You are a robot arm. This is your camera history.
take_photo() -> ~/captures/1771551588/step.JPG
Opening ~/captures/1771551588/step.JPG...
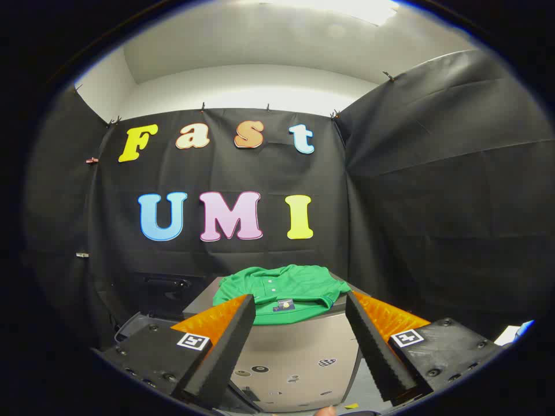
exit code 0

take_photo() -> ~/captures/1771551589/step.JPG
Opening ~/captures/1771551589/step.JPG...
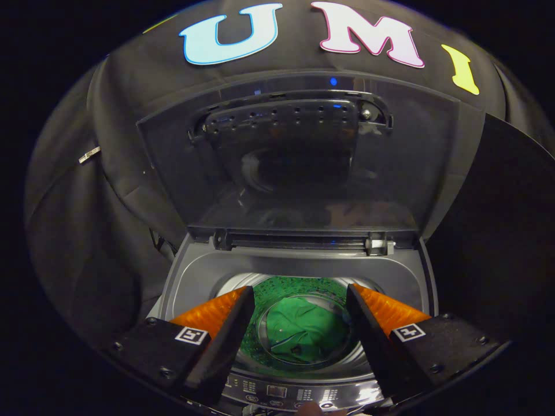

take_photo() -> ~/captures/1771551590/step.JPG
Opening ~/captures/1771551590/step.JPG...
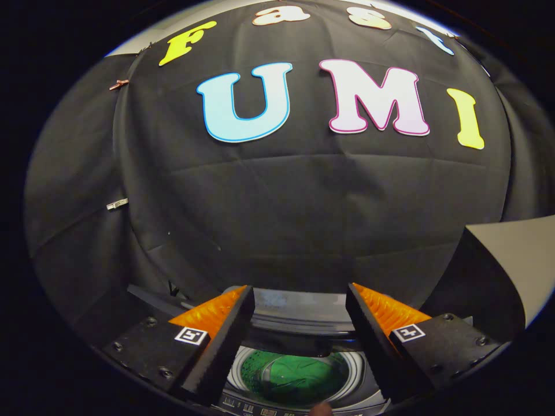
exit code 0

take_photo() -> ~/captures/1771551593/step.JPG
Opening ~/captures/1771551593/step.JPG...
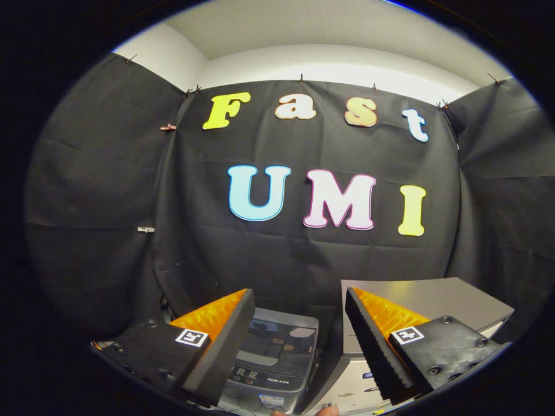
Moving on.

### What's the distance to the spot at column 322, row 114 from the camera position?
Depth: 915 mm.

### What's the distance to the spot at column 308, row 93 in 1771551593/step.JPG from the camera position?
It's about 946 mm away.

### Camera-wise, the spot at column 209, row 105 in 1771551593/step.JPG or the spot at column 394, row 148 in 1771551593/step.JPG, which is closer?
The spot at column 394, row 148 in 1771551593/step.JPG is nearer the lens.

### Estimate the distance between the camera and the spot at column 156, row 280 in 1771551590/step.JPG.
It's about 789 mm away.

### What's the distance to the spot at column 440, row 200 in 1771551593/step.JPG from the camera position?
The depth is 727 mm.

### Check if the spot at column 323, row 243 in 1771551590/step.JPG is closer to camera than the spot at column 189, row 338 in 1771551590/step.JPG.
no

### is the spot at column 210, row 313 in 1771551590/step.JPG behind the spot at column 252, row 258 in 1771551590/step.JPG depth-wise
no

